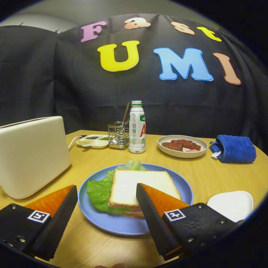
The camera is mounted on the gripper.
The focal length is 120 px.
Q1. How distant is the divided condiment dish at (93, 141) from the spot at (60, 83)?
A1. Best guess: 76.7 cm.

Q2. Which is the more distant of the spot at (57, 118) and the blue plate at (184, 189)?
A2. The spot at (57, 118).

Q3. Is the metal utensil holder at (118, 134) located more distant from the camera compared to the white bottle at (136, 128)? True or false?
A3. True.

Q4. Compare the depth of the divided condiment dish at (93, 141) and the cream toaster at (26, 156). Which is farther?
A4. the divided condiment dish

